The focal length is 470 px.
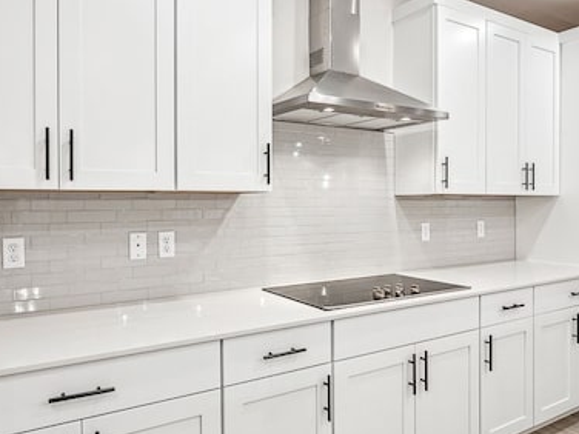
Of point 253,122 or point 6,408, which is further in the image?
point 253,122

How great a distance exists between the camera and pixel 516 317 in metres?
2.62

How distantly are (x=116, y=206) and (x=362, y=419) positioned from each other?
137cm

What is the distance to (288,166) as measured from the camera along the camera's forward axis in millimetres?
2536

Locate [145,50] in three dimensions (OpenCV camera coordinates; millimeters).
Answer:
(-540, -625, 1723)

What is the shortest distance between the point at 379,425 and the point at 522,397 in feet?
3.52

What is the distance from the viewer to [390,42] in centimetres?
293

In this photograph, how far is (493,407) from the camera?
8.30 ft

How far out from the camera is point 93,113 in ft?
5.33

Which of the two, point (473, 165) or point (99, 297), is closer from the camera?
point (99, 297)

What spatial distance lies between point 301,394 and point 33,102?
1.42 meters

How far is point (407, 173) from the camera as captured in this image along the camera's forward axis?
9.51ft

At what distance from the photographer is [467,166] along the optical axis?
2899mm

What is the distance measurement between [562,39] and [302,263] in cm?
250

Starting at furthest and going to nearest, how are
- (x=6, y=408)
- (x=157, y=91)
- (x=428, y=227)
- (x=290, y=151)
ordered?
(x=428, y=227)
(x=290, y=151)
(x=157, y=91)
(x=6, y=408)

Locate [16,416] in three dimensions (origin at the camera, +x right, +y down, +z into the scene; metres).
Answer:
(-0.75, 0.55, 1.28)

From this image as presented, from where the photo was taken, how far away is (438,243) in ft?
10.6

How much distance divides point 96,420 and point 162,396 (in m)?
0.20

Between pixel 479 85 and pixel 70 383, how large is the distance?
8.85 feet

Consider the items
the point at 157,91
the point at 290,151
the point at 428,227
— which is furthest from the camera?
the point at 428,227

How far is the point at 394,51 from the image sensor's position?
9.63ft

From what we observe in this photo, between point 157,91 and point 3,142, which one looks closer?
point 3,142

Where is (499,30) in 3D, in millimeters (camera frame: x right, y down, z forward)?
(1301, -1168, 3007)
